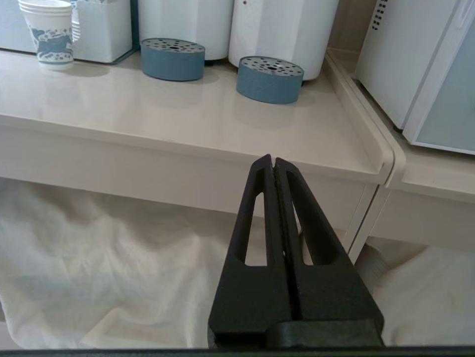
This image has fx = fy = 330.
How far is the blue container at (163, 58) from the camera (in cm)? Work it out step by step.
Actual span ≈ 11.3 cm
Endpoints: (141, 57), (204, 62)
Span in pixels = √((204 − 141)² + (62 − 57)²) = 63 px
Distance = focal length × actual span ÷ span in pixels = 330 × 11.3 ÷ 63 = 59.2 cm
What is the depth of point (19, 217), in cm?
68.6
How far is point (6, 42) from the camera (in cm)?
58.5
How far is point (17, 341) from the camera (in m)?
0.652
